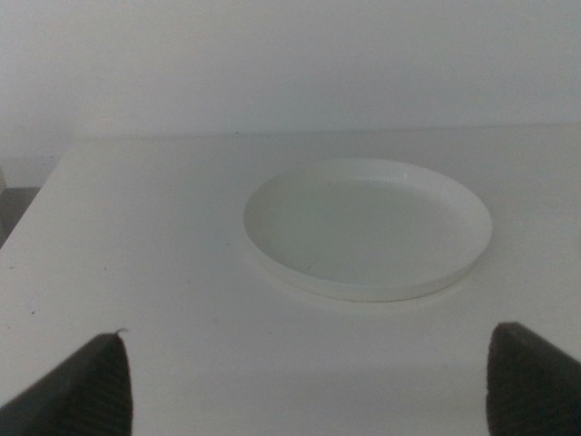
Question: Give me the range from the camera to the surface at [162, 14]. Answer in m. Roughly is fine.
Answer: 0.56 m

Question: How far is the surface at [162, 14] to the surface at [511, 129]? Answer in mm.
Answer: 373 mm

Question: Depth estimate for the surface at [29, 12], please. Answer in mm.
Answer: 549 mm

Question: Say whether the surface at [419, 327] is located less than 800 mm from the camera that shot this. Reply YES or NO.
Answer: YES

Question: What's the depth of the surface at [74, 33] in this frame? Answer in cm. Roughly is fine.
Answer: 56 cm

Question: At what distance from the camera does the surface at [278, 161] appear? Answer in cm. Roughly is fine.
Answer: 57 cm

